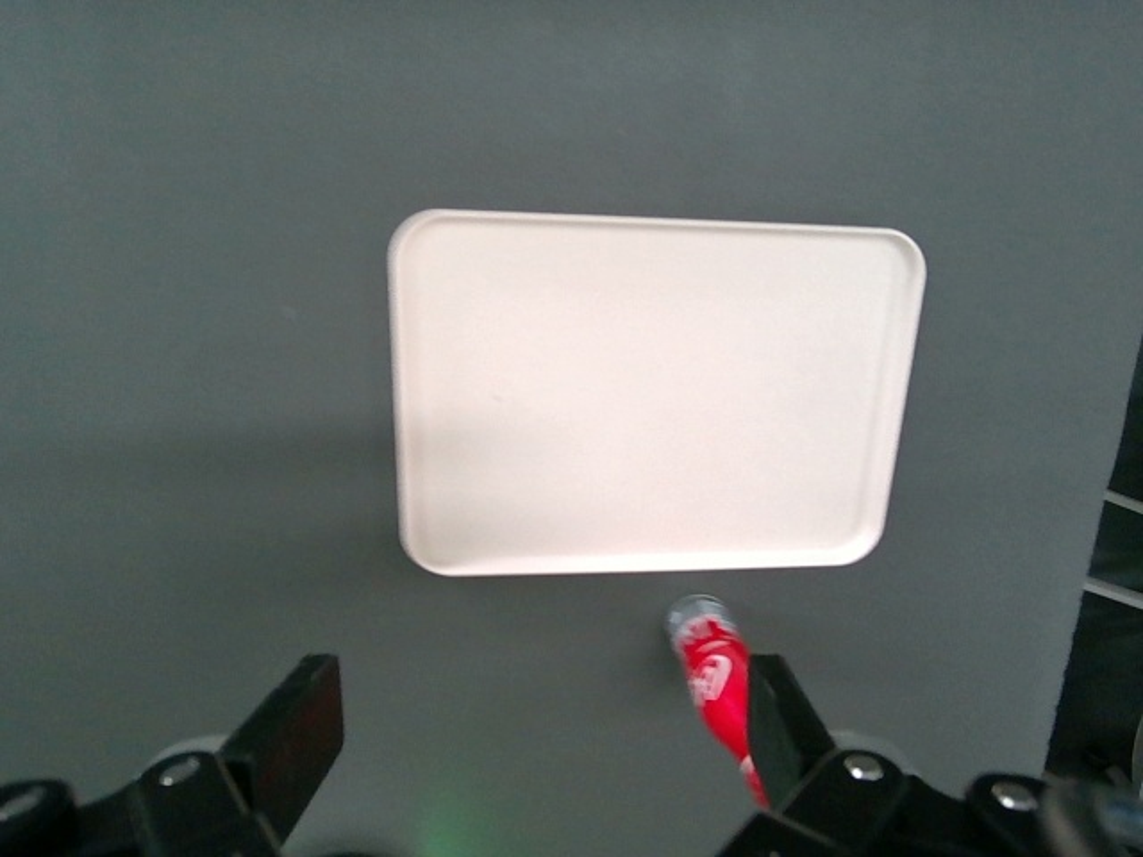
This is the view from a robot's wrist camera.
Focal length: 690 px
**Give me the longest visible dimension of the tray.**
About 15.3 inches, I think.

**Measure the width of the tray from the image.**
Roughly 10.5 inches.

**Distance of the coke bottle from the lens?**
18.3 inches from the camera.

